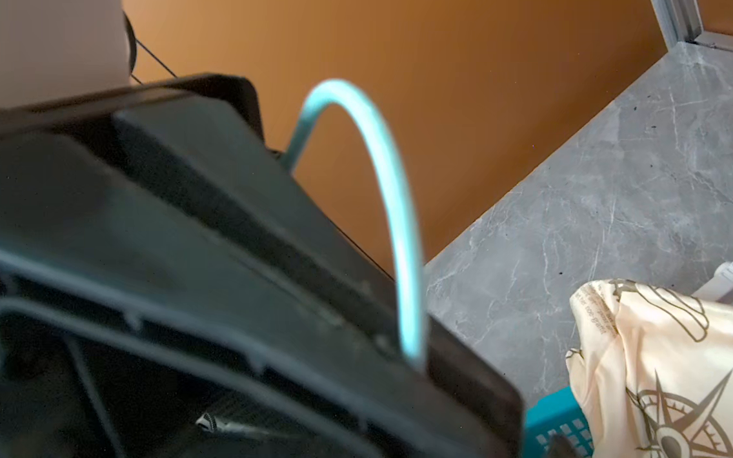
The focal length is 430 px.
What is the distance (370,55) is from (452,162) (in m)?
0.204

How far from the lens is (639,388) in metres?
0.280

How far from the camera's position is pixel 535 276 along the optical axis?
543 millimetres

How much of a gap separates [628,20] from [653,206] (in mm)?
326

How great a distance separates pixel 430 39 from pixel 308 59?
0.554ft

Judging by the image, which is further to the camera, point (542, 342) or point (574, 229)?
point (574, 229)

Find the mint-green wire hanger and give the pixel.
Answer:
(404, 236)

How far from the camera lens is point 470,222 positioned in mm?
749

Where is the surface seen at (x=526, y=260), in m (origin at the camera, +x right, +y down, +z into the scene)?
(0.221, 0.040, 0.570)

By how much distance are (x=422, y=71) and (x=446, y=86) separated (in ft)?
0.143

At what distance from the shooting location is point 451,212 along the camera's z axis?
2.414 feet

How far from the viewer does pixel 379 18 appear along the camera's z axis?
22.77 inches

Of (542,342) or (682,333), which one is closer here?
(682,333)

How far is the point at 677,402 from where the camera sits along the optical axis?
0.857 feet

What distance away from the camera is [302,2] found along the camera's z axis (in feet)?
1.839

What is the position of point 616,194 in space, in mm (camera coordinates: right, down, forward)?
(331, -43, 524)

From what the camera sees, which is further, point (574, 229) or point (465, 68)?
point (465, 68)

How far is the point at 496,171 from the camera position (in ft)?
2.330
